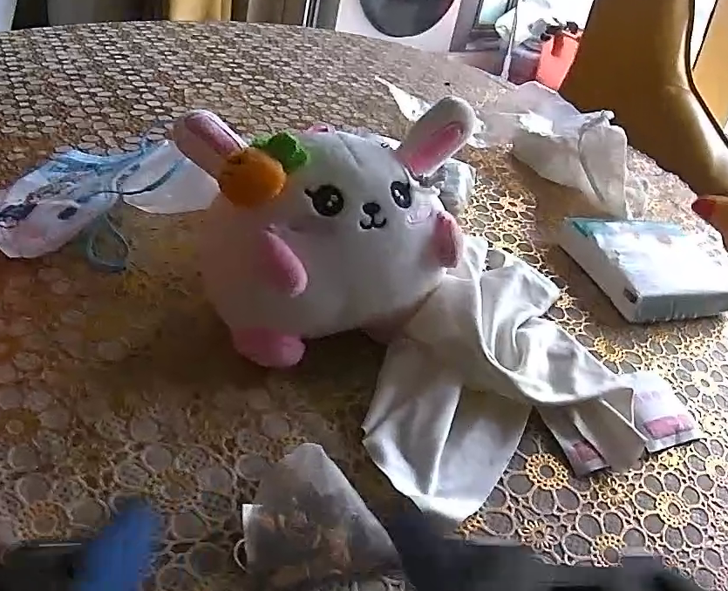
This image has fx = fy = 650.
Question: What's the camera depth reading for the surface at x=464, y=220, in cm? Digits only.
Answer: 42.2

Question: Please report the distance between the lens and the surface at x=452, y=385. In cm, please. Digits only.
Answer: 26.7

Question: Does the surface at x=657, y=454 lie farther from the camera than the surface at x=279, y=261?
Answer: yes

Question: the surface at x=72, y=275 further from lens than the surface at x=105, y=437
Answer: yes

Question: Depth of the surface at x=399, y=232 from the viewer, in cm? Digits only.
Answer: 25.8

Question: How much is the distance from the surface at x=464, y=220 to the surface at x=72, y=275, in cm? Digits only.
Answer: 24.5

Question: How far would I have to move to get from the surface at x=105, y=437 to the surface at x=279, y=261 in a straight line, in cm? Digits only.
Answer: 9.3

